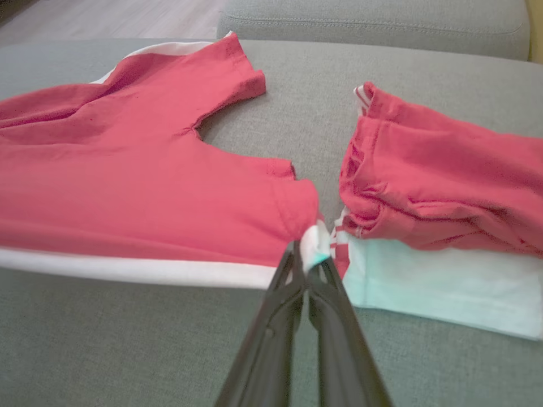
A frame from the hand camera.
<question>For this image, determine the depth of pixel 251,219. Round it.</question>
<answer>Roughly 8 in.</answer>
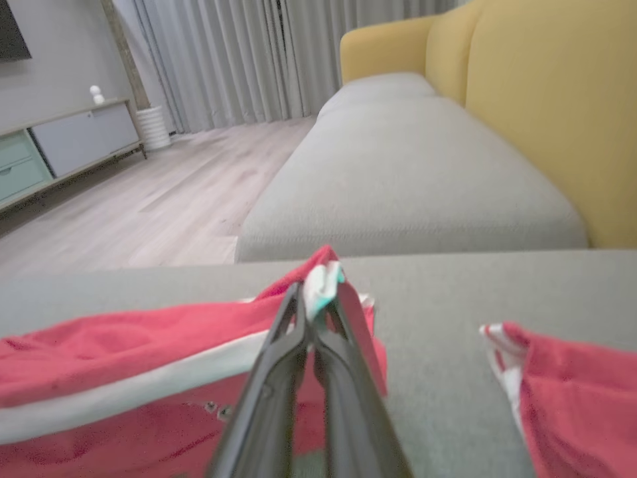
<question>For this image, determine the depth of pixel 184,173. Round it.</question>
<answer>Roughly 90 in.</answer>
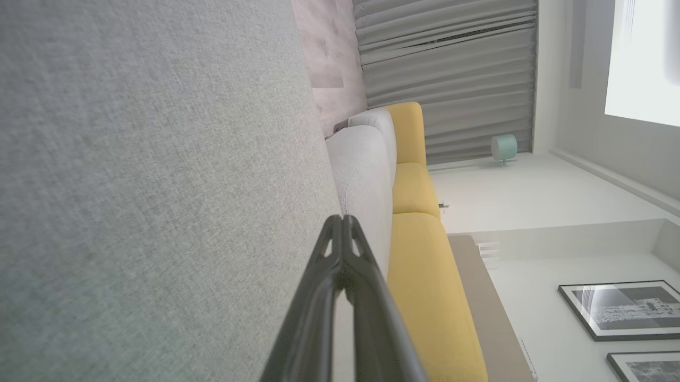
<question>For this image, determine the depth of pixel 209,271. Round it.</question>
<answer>Roughly 6 in.</answer>
